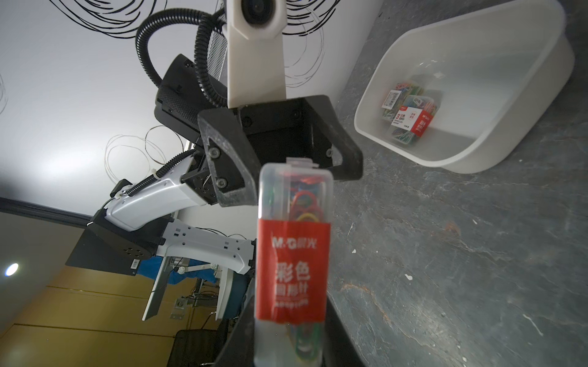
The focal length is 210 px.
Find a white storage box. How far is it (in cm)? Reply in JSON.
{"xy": [491, 60], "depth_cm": 26.1}
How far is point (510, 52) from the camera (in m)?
0.242
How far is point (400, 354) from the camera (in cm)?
26.4
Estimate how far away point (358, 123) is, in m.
0.402
